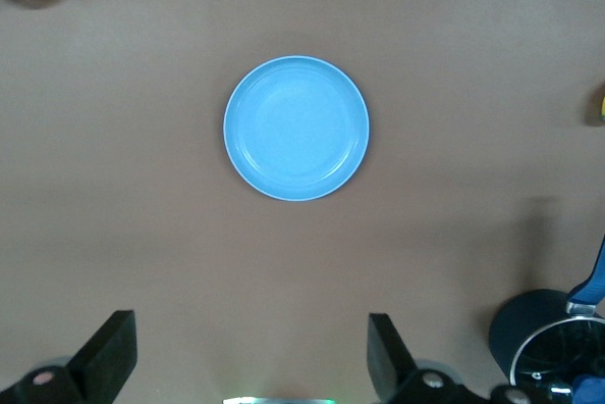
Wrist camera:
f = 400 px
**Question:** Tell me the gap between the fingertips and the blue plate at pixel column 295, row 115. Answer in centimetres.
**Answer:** 41.8

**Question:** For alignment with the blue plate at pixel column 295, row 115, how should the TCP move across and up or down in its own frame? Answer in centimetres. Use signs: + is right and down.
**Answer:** [3.5, -10.2]

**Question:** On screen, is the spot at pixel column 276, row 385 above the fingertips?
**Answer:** no

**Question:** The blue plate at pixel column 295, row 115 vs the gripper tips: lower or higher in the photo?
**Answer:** higher

